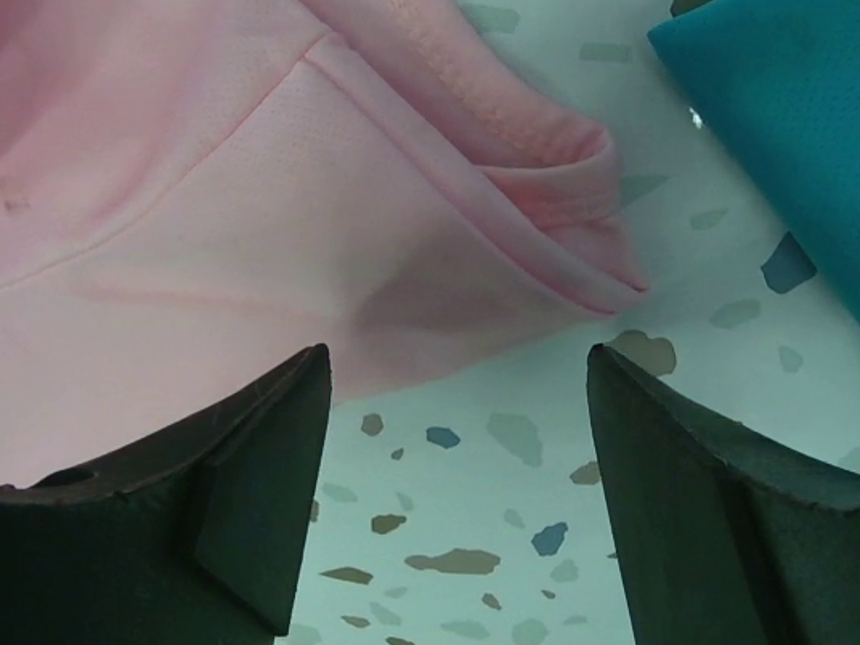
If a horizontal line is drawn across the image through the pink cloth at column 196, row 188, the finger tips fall below it.
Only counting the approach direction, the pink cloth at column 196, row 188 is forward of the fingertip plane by 1.1 inches.
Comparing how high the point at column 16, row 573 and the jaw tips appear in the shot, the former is lower.
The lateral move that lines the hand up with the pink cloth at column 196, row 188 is 2.4 inches to the left.
